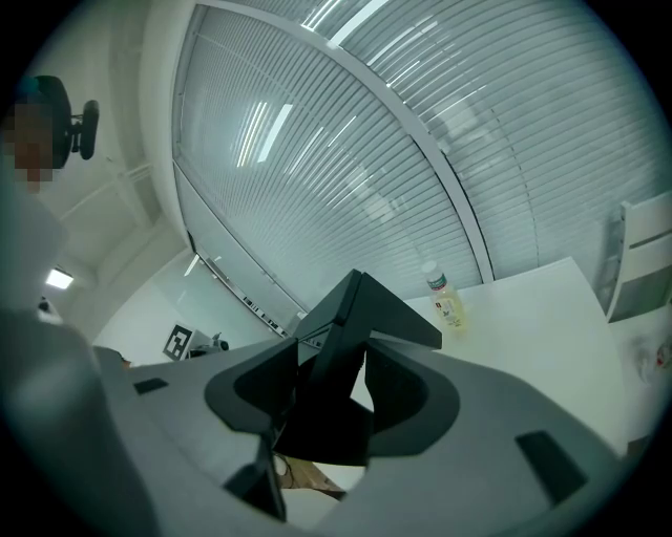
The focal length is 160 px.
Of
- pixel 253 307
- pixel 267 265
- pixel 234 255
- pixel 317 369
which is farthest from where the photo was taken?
pixel 253 307

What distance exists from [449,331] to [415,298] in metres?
0.198

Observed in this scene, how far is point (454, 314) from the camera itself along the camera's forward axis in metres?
0.325

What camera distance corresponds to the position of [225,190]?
0.725 meters

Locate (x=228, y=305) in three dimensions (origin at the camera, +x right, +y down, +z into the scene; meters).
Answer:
(-1.985, 0.738, 2.537)

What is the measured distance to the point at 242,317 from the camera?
8.607 feet

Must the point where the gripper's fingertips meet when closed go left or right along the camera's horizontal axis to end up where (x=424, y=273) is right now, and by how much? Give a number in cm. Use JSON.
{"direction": "right", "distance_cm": 19.8}

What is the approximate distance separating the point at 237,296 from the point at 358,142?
3.150 meters

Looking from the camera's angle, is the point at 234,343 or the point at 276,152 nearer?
the point at 276,152

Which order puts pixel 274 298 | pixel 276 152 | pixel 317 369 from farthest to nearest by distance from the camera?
pixel 274 298, pixel 276 152, pixel 317 369

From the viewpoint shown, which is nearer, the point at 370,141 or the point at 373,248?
the point at 370,141

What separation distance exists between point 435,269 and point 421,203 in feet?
0.627

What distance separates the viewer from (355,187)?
43.8 cm

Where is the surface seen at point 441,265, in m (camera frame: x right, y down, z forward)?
(0.336, 0.001, 0.455)

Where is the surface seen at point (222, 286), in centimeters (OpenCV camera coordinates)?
(-212.5, 39.6, 256.0)

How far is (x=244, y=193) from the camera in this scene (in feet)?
2.202

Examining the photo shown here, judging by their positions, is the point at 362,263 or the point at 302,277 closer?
the point at 362,263

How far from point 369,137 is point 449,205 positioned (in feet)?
0.882

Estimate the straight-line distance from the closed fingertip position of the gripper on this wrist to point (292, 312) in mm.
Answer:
1323

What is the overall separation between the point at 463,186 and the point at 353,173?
29.0cm

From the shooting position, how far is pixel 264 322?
2839mm

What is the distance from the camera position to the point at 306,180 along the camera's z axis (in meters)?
0.495

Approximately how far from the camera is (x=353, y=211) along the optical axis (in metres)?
0.494

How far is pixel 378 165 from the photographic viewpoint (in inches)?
14.55

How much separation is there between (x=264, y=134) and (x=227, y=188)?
43.4 cm

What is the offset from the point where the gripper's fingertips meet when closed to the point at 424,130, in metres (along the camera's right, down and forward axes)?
(0.187, -0.330, 0.134)

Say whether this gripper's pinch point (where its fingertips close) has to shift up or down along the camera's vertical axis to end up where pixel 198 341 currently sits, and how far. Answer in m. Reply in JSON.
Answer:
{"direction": "down", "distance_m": 0.065}
